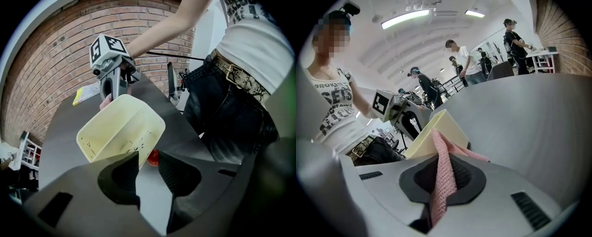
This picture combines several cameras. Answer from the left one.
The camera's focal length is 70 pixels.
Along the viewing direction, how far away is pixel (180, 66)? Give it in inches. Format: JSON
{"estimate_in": 23.5}
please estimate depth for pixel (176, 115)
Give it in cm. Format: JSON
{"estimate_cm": 24.3}
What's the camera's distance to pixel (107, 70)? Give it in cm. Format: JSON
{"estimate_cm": 13.7}
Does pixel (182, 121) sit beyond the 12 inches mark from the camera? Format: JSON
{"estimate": false}
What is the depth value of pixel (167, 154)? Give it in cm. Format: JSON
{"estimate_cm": 8.2}
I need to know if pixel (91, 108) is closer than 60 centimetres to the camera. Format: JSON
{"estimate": true}
